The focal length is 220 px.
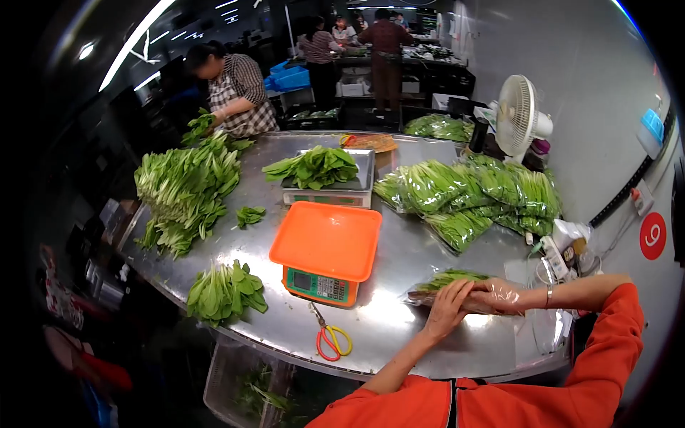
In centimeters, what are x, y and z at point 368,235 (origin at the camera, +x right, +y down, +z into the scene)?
(3.8, 6.2, 62.1)

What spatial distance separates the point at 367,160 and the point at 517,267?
2.359 feet

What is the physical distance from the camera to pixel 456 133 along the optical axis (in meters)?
1.138

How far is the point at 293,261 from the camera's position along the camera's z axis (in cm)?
59.1

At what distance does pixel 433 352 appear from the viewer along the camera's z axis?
497mm

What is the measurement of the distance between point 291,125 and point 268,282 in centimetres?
186.8

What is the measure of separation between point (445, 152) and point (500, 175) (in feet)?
1.335

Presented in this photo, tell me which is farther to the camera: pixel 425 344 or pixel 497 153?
pixel 497 153

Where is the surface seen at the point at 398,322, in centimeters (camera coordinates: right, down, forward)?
(12.6, 31.8, 57.7)

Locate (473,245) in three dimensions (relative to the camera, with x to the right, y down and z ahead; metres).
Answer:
(0.437, 0.117, 0.719)

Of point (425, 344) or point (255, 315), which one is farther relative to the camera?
point (255, 315)

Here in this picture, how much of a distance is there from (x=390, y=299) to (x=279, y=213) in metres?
0.544

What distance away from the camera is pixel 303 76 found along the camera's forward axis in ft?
8.078

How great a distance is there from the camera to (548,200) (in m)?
0.600

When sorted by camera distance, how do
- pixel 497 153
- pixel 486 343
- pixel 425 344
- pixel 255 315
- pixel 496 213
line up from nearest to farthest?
pixel 425 344
pixel 486 343
pixel 255 315
pixel 496 213
pixel 497 153

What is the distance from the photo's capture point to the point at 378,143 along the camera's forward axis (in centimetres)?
107.9

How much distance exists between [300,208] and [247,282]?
0.312 metres

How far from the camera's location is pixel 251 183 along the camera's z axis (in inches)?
40.37

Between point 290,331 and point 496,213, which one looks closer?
point 290,331

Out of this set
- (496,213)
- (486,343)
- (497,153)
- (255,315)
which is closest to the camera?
(486,343)

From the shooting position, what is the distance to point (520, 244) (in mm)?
727

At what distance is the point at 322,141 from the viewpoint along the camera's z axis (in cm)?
116.5

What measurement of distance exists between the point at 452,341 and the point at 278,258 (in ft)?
1.838
